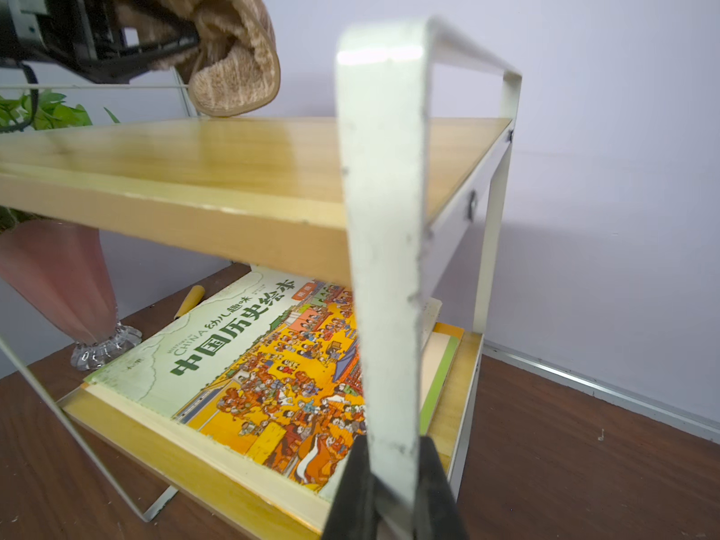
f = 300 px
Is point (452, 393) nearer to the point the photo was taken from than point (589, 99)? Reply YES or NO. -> YES
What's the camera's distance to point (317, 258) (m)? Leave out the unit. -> 0.070
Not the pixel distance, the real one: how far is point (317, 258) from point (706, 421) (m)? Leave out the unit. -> 0.565
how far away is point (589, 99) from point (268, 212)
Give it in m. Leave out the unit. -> 0.393
